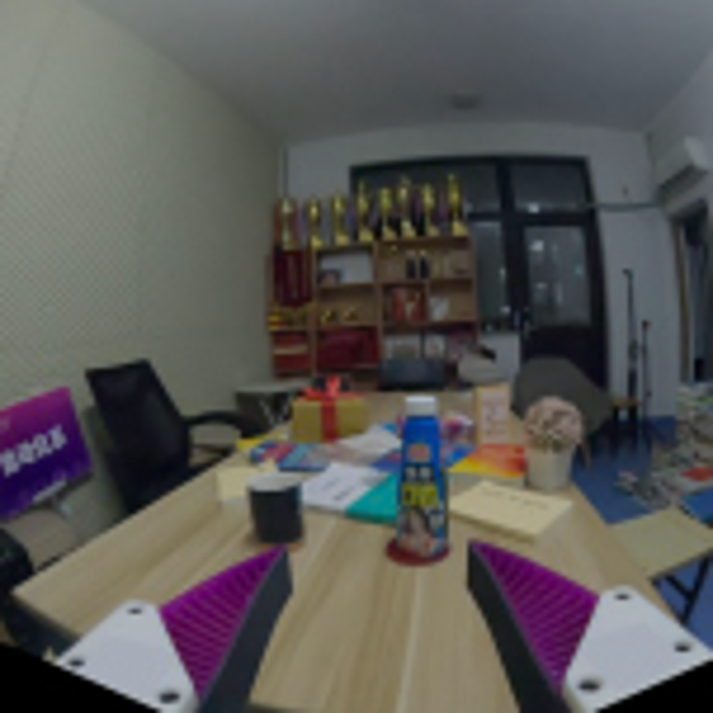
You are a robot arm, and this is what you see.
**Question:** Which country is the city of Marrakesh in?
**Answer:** Morocco

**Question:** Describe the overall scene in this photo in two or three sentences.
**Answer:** A light wooden table in a room is covered with papers and assorted items, including a bottle, a dark cup, a wrapped box and a pot of pale pink flowers. Behind it are chairs and a shelf unit topped with a row of gold trophies, near a dark-framed door and windows. Two purple and black gripper fingers reach in from the bottom of the view.

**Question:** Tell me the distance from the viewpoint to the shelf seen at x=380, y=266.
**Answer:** ~3.51 m

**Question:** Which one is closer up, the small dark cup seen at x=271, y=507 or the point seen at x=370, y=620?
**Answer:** the point seen at x=370, y=620

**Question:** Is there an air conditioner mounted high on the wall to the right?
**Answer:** Yes, there is.

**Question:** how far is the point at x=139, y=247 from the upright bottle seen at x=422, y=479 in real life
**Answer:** ~2.24 m

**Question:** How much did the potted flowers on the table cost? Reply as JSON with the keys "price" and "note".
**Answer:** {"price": null, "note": "The photo doesn't show what the flowers cost, so I can't tell."}

